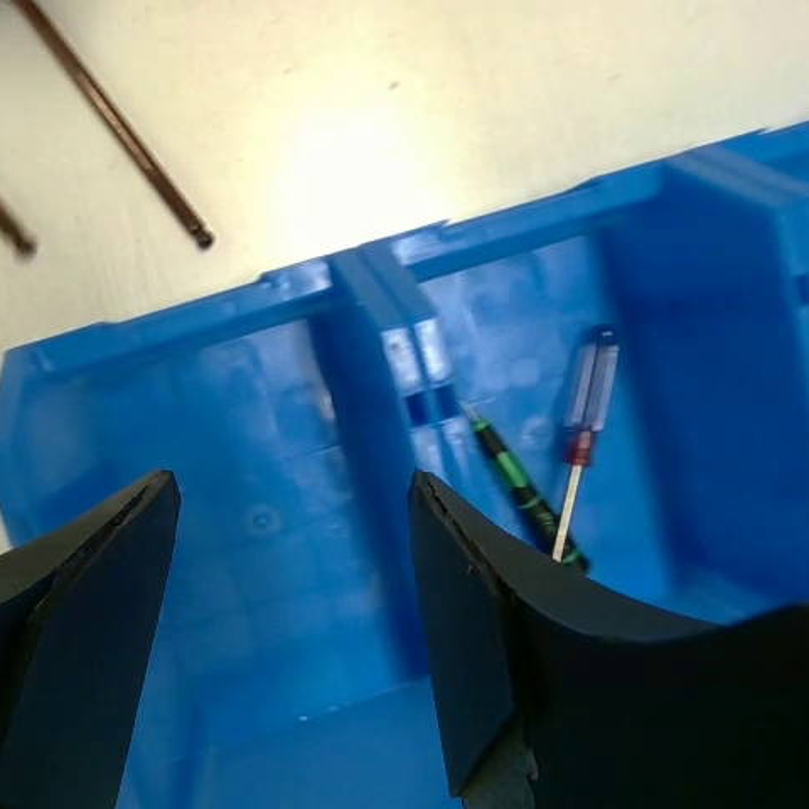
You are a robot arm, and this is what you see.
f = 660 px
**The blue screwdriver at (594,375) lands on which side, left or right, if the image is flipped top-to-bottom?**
right

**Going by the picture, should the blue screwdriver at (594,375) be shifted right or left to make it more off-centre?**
right

